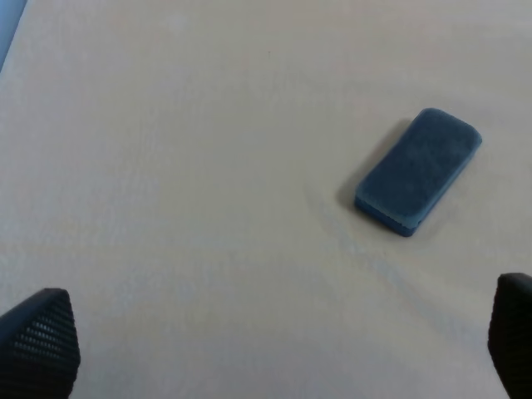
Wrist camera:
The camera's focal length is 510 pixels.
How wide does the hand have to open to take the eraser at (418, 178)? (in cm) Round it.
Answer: 5 centimeters
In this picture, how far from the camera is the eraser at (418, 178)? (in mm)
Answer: 390 millimeters
